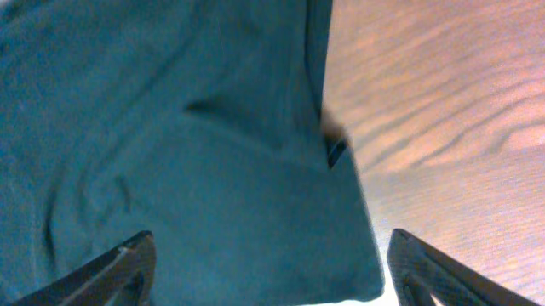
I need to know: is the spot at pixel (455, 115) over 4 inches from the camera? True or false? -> true
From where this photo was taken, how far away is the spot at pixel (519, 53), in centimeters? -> Maybe 22.7 centimeters.
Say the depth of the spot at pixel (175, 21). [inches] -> Estimated at 9.8 inches.
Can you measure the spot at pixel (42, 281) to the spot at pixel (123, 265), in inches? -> 14.7 inches
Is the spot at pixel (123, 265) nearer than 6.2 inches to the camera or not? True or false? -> true
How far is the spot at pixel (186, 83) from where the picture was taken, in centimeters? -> Its depth is about 26.1 centimeters.
